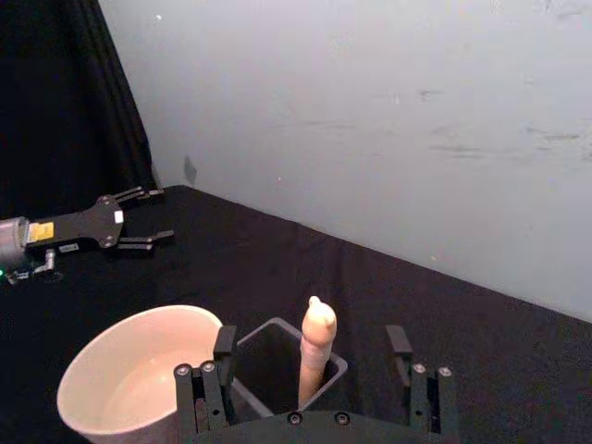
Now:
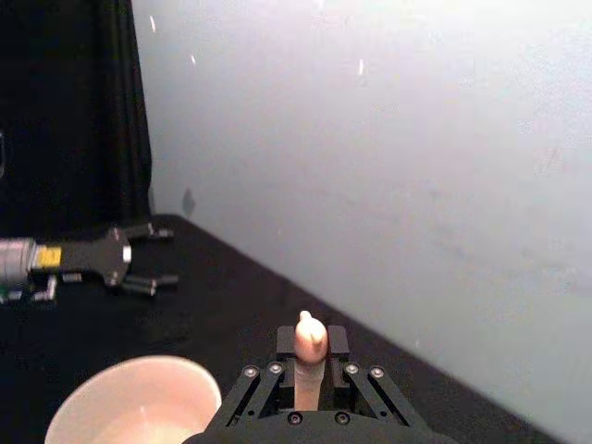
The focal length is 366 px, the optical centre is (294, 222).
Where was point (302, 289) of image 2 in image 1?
[313, 228]
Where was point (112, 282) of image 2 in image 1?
[107, 245]
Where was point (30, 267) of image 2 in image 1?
[25, 243]
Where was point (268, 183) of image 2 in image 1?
[257, 128]
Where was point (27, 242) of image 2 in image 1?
[17, 221]
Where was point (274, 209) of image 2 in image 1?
[269, 154]
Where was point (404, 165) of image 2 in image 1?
[387, 66]
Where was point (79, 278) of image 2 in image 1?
[75, 247]
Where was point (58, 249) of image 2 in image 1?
[50, 223]
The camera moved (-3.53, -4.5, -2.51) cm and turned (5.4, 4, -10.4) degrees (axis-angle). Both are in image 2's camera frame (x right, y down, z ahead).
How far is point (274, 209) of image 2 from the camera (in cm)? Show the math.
Same point in image 1: (269, 154)
Lens distortion: small
Corrected for the turn = (269, 154) rotated by (-5.4, -4, 10.4) degrees = (253, 183)
Parallax in y = 183 - 209 = -26 px
Pixels from centre = 183 - 222 = -39 px
Depth = (focal length × move down - pixels from centre × move ahead) / parallax = (366 × (-4.5) - (-39) × (-2.51)) / (-26) = (-1647 - 97.89) / (-26) = -1744.89 / (-26) = 67.1 cm
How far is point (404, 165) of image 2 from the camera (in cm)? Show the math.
Same point in image 1: (387, 66)
Lens distortion: small
Corrected for the turn = (387, 66) rotated by (-5.4, -4, 10.4) degrees = (380, 123)
Parallax in y = 123 - 165 = -42 px
Pixels from centre = 123 - 222 = -99 px
Depth = (focal length × move down - pixels from centre × move ahead) / parallax = (366 × (-4.5) - (-99) × (-2.51)) / (-42) = (-1647 - 248.49) / (-42) = -1895.49 / (-42) = 45.1 cm
